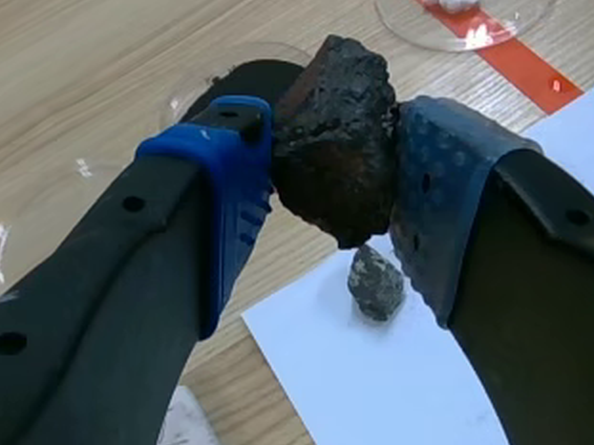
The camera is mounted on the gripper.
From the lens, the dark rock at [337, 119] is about 13.0 centimeters away.
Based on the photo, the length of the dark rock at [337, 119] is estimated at 3.7 centimeters.
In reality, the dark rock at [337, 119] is 2.1 centimeters wide.
